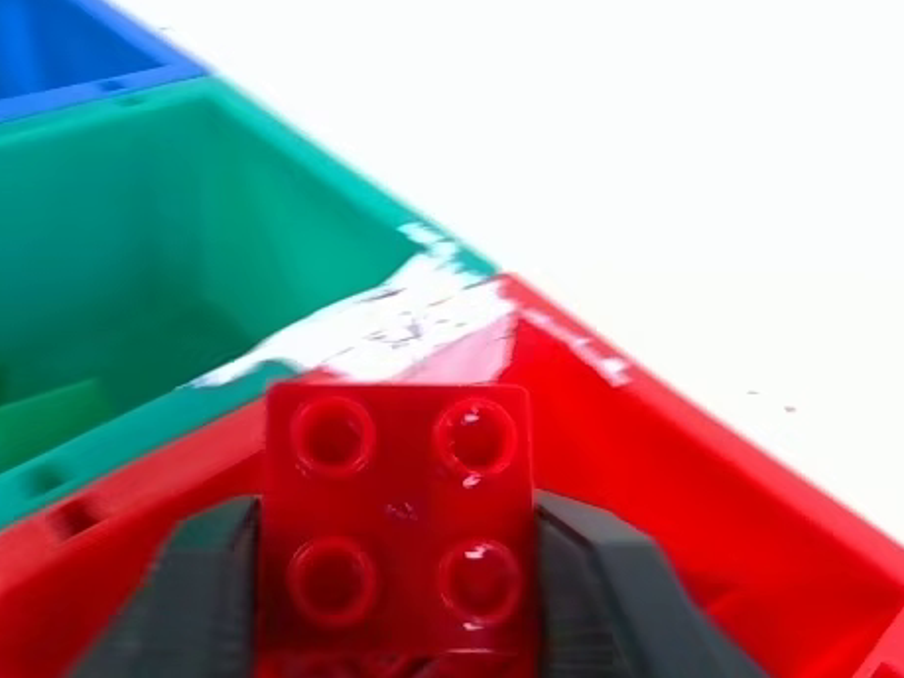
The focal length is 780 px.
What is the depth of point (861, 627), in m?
0.15
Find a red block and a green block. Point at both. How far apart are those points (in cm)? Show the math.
Red block: pixel (396, 535), depth ≈ 8.8 cm
Green block: pixel (199, 249), depth ≈ 26.8 cm
Gap across the image ≈ 9.8 cm
Depth gap = 26.8 - 8.8 = 18.0 cm
Straight-line distance = √(gap across the image² + depth gap²) = √(9.8² + 18.0²) = 20.5 cm
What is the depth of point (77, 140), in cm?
21.9
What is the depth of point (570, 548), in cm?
7.7
